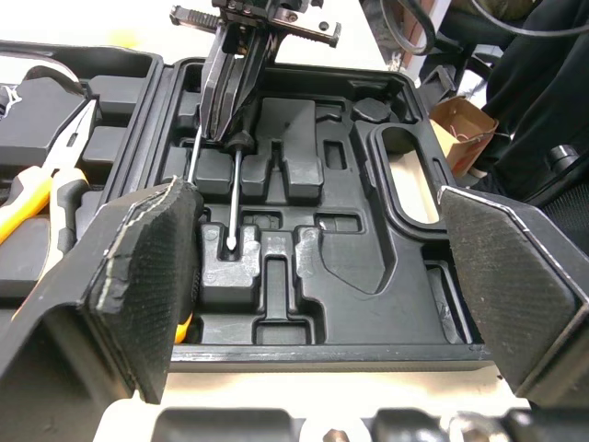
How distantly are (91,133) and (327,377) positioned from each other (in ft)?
0.669

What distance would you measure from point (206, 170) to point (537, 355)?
19.9 cm

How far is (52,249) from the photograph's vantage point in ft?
0.584

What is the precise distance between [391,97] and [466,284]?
0.790ft

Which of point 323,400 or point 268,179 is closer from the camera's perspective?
point 323,400

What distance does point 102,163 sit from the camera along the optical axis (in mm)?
215

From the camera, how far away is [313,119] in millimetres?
268

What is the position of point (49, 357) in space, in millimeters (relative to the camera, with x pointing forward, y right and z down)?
(54, -37, 21)

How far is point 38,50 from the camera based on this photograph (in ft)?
0.841

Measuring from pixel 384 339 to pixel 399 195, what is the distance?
0.352ft

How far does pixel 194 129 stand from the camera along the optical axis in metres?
0.246

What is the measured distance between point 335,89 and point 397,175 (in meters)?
0.091

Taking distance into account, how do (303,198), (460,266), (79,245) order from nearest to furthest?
(79,245)
(460,266)
(303,198)

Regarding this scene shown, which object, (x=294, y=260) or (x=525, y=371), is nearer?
(x=525, y=371)

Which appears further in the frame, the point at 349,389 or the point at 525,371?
the point at 349,389

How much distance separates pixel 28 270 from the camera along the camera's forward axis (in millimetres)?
174

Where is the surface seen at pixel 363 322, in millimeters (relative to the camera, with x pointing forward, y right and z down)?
(175, 33, 50)

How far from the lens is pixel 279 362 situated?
0.511 ft

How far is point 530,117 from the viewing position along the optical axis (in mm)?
838

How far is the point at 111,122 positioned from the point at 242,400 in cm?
19.9

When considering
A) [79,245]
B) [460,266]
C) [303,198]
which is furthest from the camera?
[303,198]

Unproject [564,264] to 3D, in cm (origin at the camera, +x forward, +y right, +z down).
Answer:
(6.1, 4.6, 0.8)

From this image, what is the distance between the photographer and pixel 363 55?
1.380 ft
